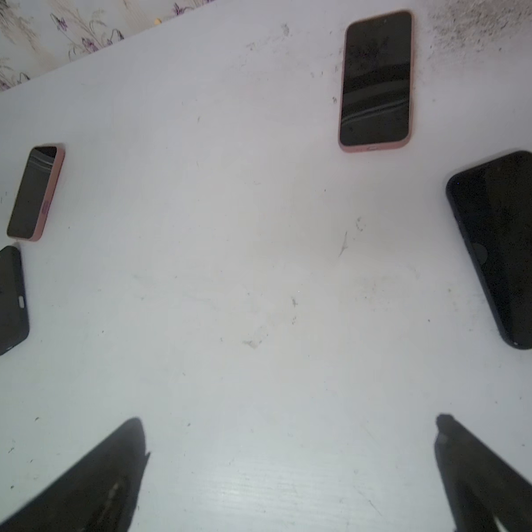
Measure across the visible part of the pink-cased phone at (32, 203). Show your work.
Real span ≈ 15.2 cm
Opposite edges: (22, 239), (49, 144)
Span in pixels = √((49 − 22)² + (239 − 144)²) = 99 px
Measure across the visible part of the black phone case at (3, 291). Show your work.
Real span ≈ 15.3 cm
Opposite edges: (0, 251), (9, 349)
Span in pixels = √((9 − 0)² + (349 − 251)²) = 98 px
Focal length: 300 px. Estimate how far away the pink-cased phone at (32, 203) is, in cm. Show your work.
Distance = focal length × real span / span in pixels = 300 × 15.2 / 99 = 46.1 cm
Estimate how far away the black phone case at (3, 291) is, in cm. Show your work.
Distance = focal length × real span / span in pixels = 300 × 15.3 / 98 = 46.8 cm
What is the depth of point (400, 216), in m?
0.296
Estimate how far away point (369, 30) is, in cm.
33.8
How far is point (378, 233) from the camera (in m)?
0.299
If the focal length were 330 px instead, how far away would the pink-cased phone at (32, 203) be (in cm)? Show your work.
Distance = focal length × real span / span in pixels = 330 × 15.2 / 99 = 50.7 cm
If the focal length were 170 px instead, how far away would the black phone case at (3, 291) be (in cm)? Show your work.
Distance = focal length × real span / span in pixels = 170 × 15.3 / 98 = 26.5 cm
